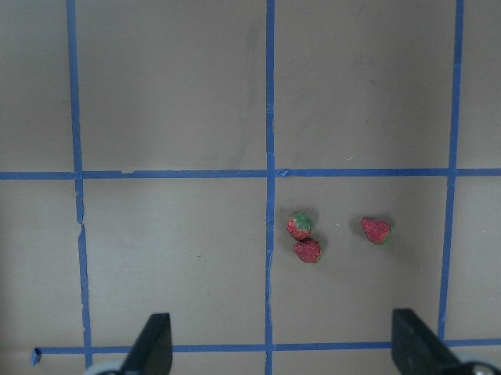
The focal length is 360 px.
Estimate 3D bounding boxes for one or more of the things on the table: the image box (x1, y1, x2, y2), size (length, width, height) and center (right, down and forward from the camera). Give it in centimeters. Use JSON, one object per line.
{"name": "red strawberry", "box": [287, 212, 313, 241], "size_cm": [2.9, 2.9, 3.2], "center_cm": [6.1, 4.7, 45.7]}
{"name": "red strawberry", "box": [293, 238, 321, 263], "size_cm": [3.1, 2.8, 3.0], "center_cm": [7.0, 7.8, 46.2]}
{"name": "red strawberry", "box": [361, 218, 392, 245], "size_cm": [3.1, 3.0, 2.9], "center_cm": [15.8, 5.6, 46.1]}

